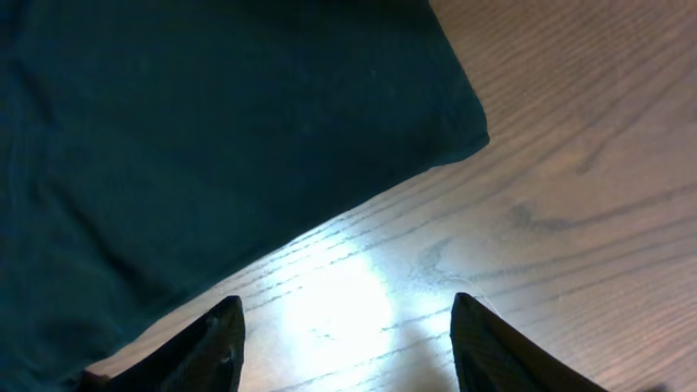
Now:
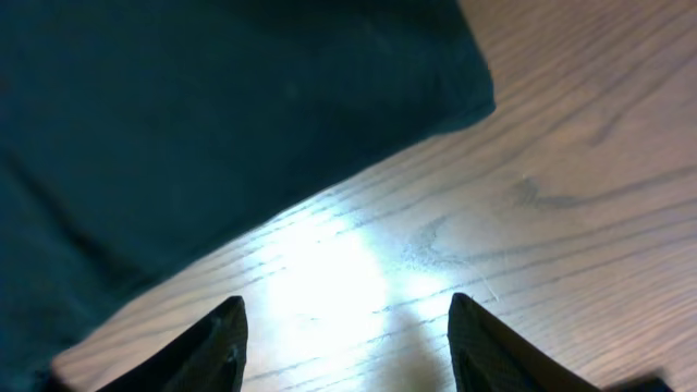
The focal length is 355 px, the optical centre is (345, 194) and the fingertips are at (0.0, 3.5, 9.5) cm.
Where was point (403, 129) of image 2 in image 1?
[407, 161]
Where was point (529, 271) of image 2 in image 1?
[529, 290]
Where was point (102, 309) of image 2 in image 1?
[134, 326]
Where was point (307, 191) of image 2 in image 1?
[321, 216]
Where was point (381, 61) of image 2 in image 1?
[386, 101]
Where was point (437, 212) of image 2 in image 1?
[440, 235]
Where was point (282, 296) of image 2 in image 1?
[298, 314]
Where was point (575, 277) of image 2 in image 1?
[573, 295]
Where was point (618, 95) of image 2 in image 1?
[600, 127]
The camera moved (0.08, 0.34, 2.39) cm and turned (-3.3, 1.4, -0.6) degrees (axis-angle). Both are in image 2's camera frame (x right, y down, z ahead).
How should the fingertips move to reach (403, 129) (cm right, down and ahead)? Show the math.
Same point in image 1: (407, 161)
Lens distortion: small
Corrected for the turn = (407, 161) rotated by (3.3, -1.4, 0.6) degrees = (399, 141)
Parallax in y = 141 - 129 = 12 px
Pixels from centre = 141 - 194 = -53 px
Depth = (focal length * move down - pixels from centre * move ahead) / parallax = (355 * 0.34 - (-53) * 2.39) / 12 = (120.7 - (-126.67)) / 12 = 247.37 / 12 = 20.6 cm
Right of the camera = (x - centre x) * depth / focal length = (403 - 345) * 20.6 / 355 = 3.4 cm
Down from the camera = (y - centre y) * depth / focal length = (129 - 194) * 20.6 / 355 = -3.8 cm
From the fingertips = (right, down, depth) - fingertips = (3.4, -3.8, 20.6) - (0.0, 3.5, 9.5) = (3.4, -7.3, 11.1) cm
Would the fingertips close on that exact spot? no
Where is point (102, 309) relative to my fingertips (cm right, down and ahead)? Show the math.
Same point in image 1: (134, 326)
Lens distortion: small
Corrected for the turn = (134, 326) rotated by (3.3, -1.4, 0.6) degrees = (125, 303)
Parallax in x = 125 - 102 = 23 px
Pixels from centre = 125 - 345 = -220 px
Depth = (focal length * move right - pixels from centre * move ahead) / parallax = (355 * 0.08 - (-220) * 2.39) / 23 = (28.4 - (-525.8)) / 23 = 554.2 / 23 = 24.1 cm
Right of the camera: about -16.7 cm
Down from the camera: about 8.0 cm
From the fingertips = (right, down, depth) - fingertips = (-16.7, 8.0, 24.1) - (0.0, 3.5, 9.5) = (-16.7, 4.5, 14.6) cm
Would the fingertips close on that exact spot? no
